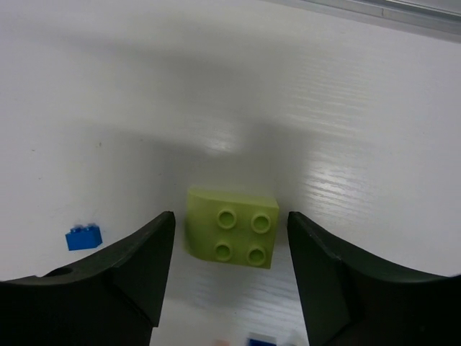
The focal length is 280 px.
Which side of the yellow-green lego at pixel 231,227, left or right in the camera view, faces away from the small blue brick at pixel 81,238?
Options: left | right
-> right
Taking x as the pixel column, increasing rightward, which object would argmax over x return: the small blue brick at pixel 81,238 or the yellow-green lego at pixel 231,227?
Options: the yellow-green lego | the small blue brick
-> the yellow-green lego
